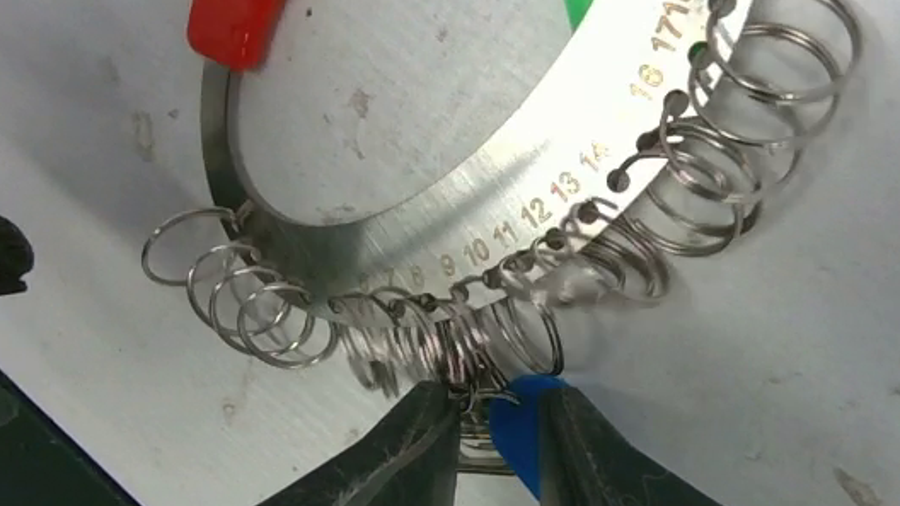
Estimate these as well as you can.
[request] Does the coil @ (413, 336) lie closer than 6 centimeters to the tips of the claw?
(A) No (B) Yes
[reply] (B)
